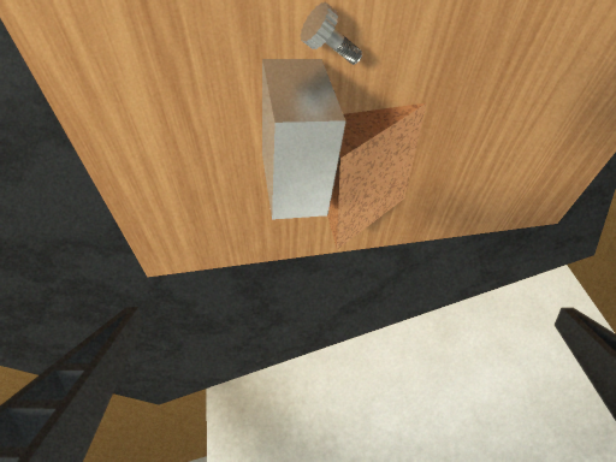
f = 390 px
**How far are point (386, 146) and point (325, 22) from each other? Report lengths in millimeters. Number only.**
84

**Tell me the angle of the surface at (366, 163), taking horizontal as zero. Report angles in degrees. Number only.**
31

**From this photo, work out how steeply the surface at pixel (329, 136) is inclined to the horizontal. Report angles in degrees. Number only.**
0

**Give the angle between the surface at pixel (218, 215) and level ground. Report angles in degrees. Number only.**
0

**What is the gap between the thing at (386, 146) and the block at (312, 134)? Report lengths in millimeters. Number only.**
6

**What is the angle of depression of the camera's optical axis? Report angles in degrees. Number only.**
38

